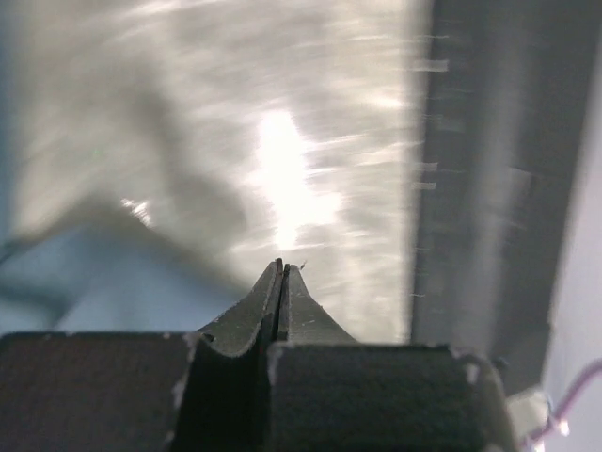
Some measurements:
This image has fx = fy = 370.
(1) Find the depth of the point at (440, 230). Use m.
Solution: The depth is 0.224 m.
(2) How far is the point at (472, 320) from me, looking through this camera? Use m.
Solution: The camera is 0.259 m from the point at (472, 320).
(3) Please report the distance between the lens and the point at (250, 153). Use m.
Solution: The depth is 0.176 m.
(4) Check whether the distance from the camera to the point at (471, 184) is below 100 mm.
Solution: No
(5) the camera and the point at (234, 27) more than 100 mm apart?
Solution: Yes
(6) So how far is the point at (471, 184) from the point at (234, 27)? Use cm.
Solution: Around 15.5 cm, point to point.
